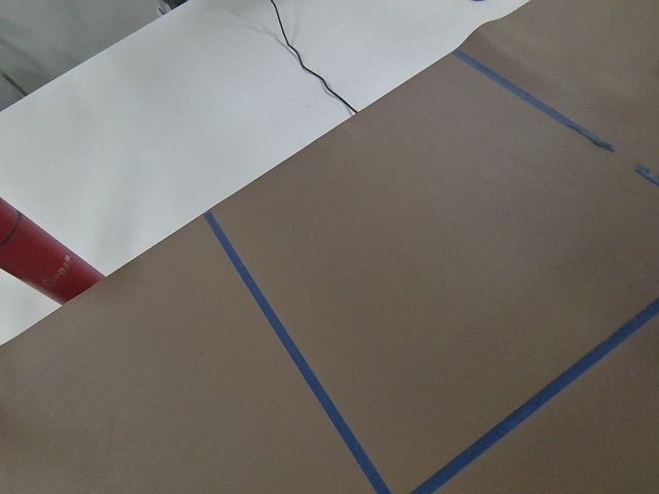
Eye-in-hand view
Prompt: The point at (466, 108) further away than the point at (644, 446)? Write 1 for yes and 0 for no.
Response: 1

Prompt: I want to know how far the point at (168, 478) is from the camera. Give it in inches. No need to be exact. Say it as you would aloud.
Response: eighteen inches

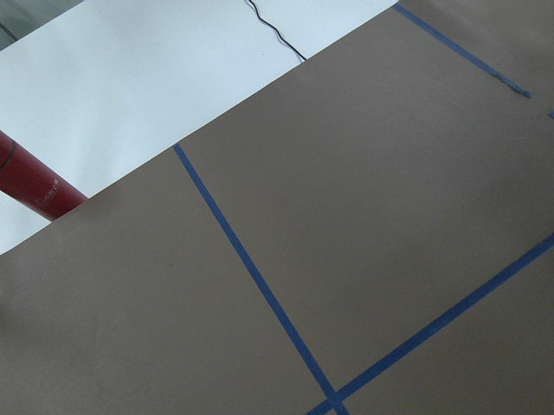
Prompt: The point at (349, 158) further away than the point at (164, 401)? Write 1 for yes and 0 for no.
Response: 1

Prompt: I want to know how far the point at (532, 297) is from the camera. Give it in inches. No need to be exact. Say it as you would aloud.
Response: sixteen inches

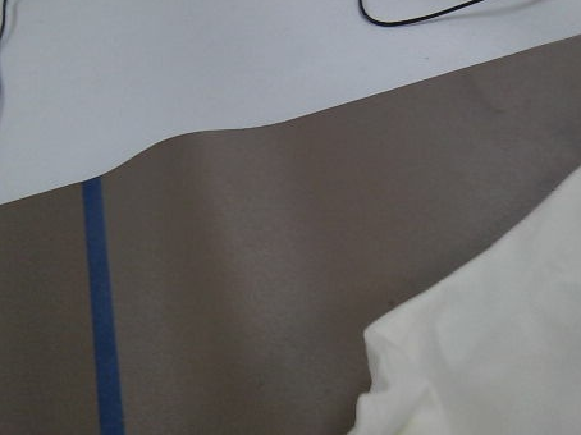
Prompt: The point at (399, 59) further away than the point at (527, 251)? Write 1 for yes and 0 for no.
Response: 1

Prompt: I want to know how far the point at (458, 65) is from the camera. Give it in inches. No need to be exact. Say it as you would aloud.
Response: thirteen inches

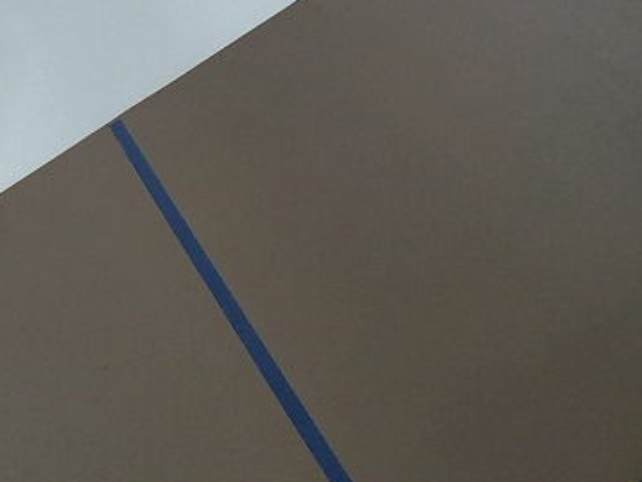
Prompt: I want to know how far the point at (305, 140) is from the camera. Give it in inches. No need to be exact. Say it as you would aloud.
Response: twenty-two inches

